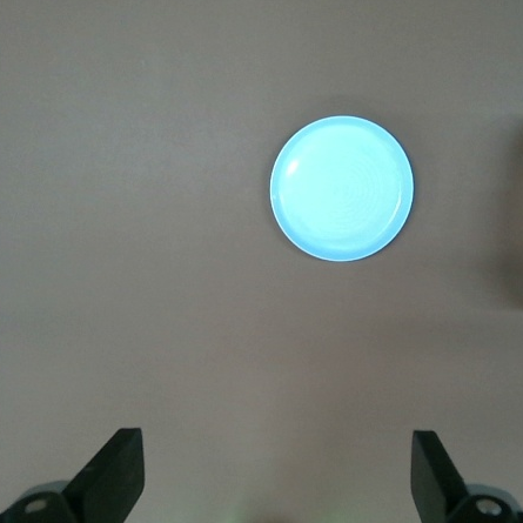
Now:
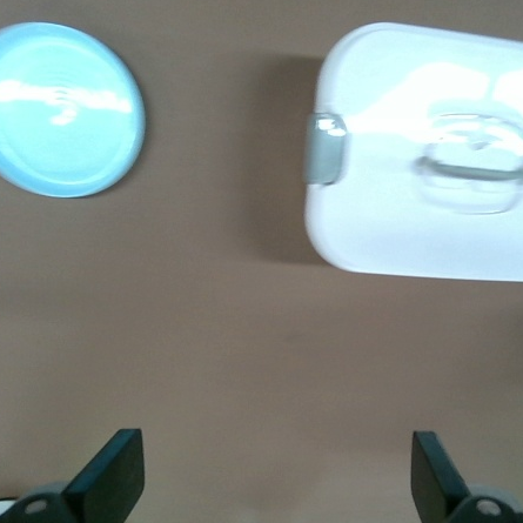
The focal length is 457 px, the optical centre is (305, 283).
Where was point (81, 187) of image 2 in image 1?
[356, 251]
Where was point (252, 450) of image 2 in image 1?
hidden
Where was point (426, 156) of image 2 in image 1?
out of view
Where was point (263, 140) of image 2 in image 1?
[520, 196]
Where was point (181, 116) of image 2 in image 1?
[444, 182]
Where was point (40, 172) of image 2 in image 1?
[323, 240]
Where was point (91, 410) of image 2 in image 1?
[350, 452]
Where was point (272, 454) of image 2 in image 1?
[519, 502]
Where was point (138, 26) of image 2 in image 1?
[408, 108]
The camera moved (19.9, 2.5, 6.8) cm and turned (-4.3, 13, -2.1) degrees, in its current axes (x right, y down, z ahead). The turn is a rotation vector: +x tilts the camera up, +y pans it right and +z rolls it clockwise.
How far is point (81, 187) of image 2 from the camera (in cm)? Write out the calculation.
In image 1: (356, 251)
Lens distortion: small
Without the rotation = (356, 251) rotated by (4.3, -13, 2.1) degrees = (254, 216)
Disparity in x = 254 − 81 = 173 px
Pixels from centre = 254 − 305 = -51 px
Depth = (focal length × move right − pixels from centre × move ahead) ÷ disparity = (457 × 19.9 − (-51) × 6.8) ÷ 173 = (9094.3 − (-346.8)) ÷ 173 = 9441.1 ÷ 173 = 54.6 cm
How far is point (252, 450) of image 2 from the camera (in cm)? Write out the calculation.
In image 1: hidden, so can't triangulate
Depth by eye ≈ 68.7 cm
